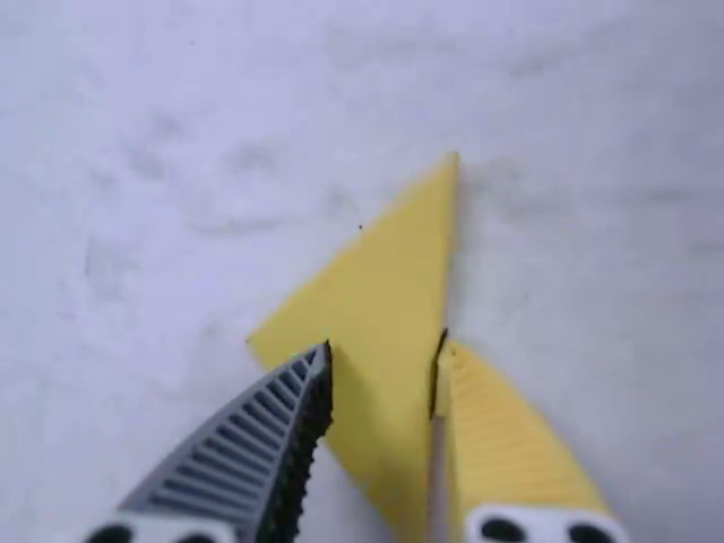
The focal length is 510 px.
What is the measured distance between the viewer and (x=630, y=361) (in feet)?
0.407

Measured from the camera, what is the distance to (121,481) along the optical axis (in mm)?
163

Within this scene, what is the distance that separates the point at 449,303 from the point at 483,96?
52mm

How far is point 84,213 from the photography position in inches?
6.10

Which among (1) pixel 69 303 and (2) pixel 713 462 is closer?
(2) pixel 713 462

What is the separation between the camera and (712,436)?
0.397 ft

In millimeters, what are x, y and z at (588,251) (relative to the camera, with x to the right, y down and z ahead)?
(55, -5, 123)

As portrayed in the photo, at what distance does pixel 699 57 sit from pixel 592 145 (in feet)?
0.092

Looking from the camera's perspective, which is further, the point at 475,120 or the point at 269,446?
the point at 475,120

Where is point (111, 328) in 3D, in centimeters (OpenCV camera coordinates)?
(-7.7, 1.7, 15.8)

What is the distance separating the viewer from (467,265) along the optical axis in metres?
0.130

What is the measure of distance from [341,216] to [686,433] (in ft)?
0.328

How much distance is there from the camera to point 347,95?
131 millimetres

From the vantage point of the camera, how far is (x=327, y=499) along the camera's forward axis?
14.4 centimetres

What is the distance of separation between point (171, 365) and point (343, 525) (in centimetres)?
6.8

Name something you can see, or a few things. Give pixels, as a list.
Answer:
- yellow triangle (390, 273)

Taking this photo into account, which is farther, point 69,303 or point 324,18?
point 69,303

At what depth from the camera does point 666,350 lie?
0.122 metres
